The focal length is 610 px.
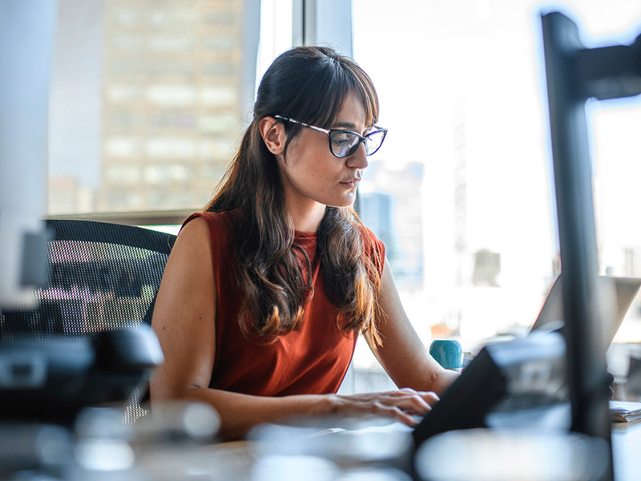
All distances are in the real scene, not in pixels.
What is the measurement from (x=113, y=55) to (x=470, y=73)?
1301mm

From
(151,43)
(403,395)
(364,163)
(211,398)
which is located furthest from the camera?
(151,43)

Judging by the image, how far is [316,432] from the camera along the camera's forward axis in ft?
1.73

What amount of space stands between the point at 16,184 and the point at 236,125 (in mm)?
1768

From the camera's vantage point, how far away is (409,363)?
140 cm

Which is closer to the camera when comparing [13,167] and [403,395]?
[13,167]

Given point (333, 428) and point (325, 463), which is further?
point (333, 428)

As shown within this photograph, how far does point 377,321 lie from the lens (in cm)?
146

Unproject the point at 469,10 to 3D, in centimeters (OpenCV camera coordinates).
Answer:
(44, -68, 181)

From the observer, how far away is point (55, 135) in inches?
85.2

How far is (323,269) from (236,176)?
0.31 meters

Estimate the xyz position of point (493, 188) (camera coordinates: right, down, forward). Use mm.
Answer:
(498, -148, 1751)

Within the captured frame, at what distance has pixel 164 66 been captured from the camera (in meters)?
2.23

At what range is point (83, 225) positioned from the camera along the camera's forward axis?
119 centimetres

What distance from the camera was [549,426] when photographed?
18.7 inches

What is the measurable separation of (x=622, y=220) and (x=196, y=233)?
0.89 metres

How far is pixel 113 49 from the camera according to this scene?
2.25m

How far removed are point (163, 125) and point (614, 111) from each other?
1.96 m

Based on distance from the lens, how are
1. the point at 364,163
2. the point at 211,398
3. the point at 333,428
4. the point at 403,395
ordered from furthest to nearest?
1. the point at 364,163
2. the point at 211,398
3. the point at 403,395
4. the point at 333,428

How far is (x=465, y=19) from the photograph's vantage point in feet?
5.98

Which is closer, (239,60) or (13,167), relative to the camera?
(13,167)

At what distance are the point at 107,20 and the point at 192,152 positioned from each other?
24.4 inches

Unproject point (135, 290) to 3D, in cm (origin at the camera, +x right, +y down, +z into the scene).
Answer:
(-37, 10, 120)
